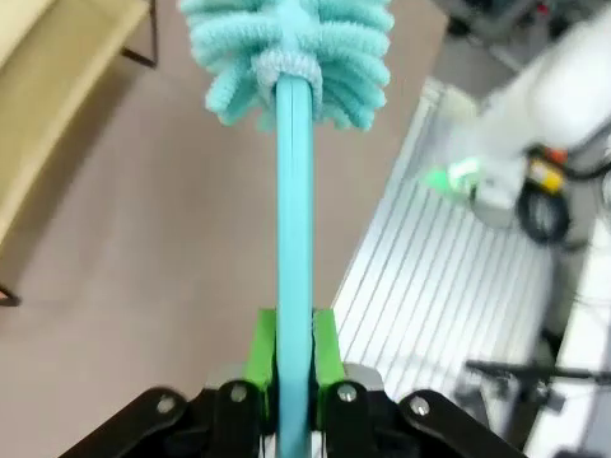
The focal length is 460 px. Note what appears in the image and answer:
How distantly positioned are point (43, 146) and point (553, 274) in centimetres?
100.7

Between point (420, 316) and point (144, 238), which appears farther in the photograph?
point (420, 316)

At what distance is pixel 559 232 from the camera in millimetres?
952

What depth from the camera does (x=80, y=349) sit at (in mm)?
559

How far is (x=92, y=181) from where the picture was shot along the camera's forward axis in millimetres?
598

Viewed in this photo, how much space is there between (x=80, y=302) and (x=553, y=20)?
2711mm

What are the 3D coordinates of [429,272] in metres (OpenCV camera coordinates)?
(0.239, 0.086, 0.869)

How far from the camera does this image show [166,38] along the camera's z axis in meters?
0.661

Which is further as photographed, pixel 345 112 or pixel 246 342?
pixel 246 342

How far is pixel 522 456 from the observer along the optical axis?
0.274 feet

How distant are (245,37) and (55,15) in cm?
48.7

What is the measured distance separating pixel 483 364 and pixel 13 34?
0.756m

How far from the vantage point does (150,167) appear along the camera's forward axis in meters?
0.624

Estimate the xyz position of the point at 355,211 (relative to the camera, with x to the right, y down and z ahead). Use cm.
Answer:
(7.6, -2.6, 69.6)

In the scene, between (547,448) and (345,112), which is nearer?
(345,112)

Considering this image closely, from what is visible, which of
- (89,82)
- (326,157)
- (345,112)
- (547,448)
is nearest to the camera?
(345,112)

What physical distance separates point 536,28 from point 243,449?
2702 mm

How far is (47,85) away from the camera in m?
0.448

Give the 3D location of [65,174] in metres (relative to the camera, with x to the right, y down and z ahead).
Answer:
(-0.338, -0.074, 0.589)

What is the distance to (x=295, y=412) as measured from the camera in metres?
0.119

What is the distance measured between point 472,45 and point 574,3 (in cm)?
101.9

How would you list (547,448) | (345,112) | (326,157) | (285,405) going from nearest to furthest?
1. (285,405)
2. (345,112)
3. (326,157)
4. (547,448)

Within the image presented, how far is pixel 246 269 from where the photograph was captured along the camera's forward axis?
0.638m
